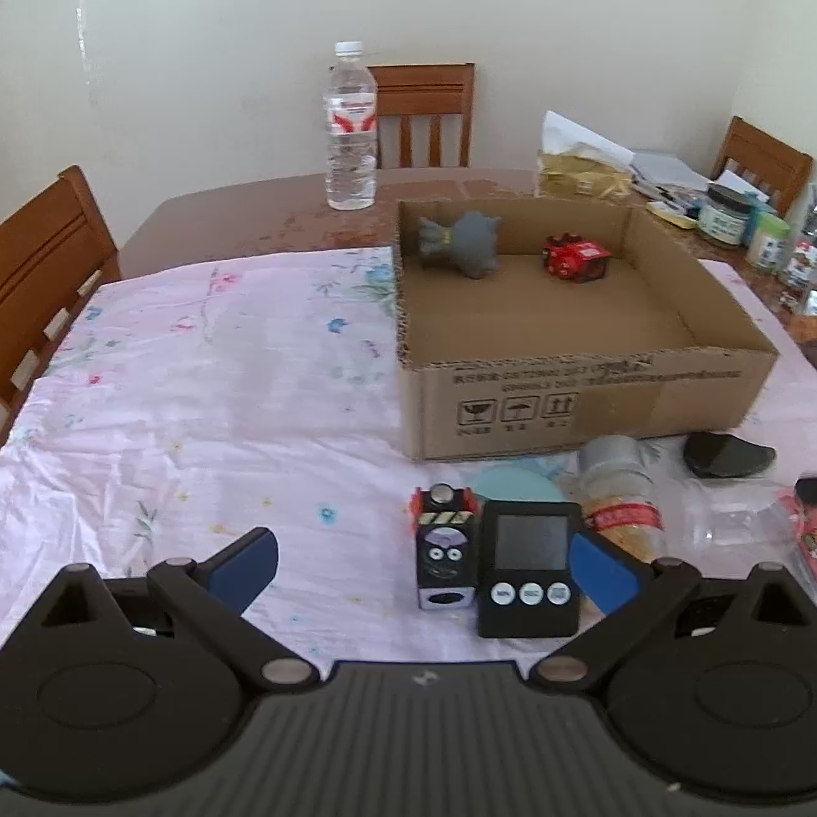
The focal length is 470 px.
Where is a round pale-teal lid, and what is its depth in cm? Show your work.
Pixel: (512, 491)
Edges: (468, 481), (552, 483)
Size in pixels = sqrt((552 - 468)**2 + (483 - 481)**2) = 84 px
True size ~ 4.6 cm
Depth = focal length * true size / size in pixels = 470 * 4.6 / 84 = 25.7 cm
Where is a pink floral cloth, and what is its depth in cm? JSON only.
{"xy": [178, 389], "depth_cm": 31.4}
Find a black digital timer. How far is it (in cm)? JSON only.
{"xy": [529, 569], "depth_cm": 21.3}
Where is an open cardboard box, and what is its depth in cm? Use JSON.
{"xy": [581, 403], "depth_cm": 25.2}
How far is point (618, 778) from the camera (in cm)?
3.7
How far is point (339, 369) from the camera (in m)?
0.333
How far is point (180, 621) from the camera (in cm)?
7.2
